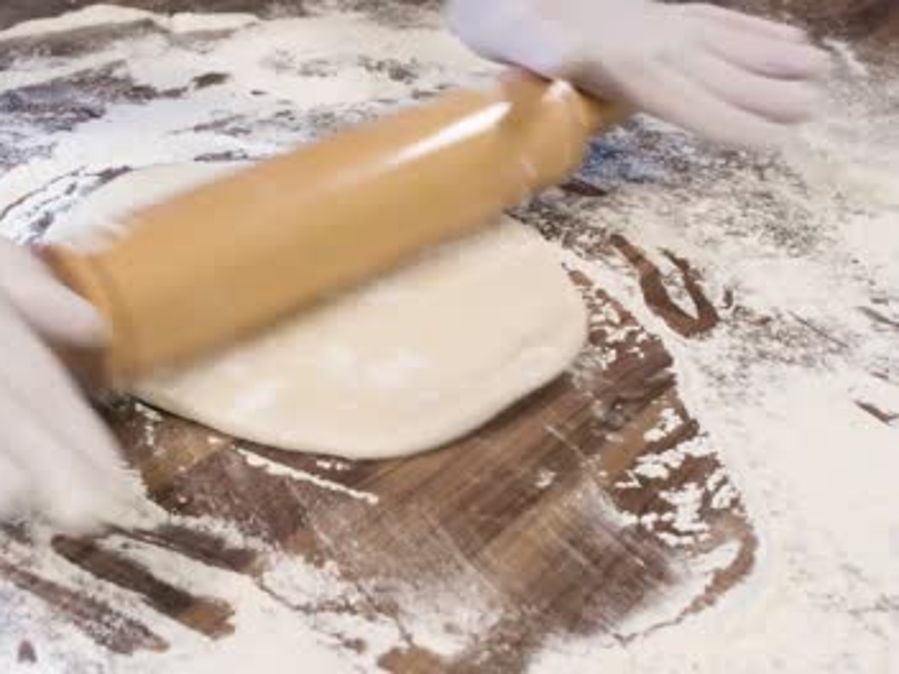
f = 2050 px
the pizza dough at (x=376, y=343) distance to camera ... 90.4 cm.
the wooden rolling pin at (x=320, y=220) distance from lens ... 89.6 cm.
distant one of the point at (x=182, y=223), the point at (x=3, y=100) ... The point at (x=3, y=100).
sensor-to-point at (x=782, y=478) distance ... 86.7 cm.
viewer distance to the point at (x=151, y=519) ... 83.2 cm.
